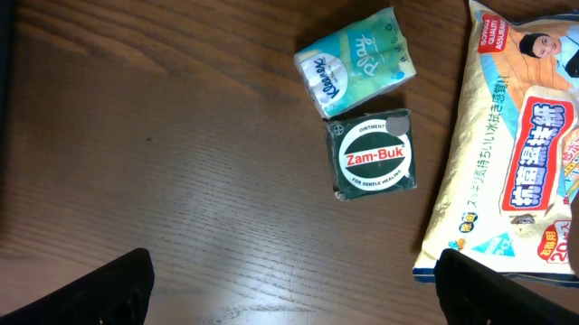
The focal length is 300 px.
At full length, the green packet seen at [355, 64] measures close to 7.6 centimetres.
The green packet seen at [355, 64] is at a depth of 20.3 centimetres.
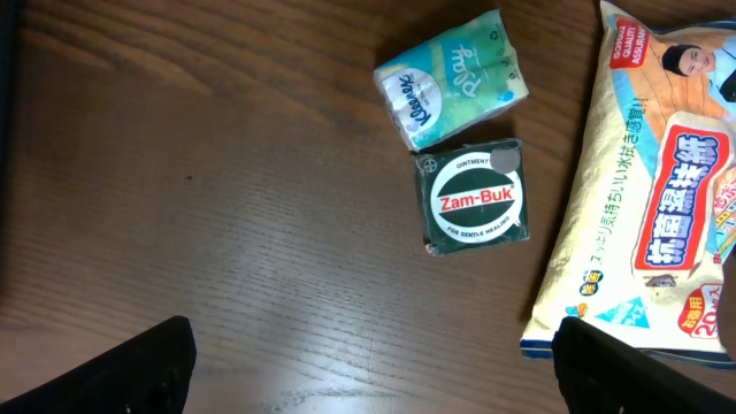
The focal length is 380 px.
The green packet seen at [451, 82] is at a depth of 20.3 centimetres.
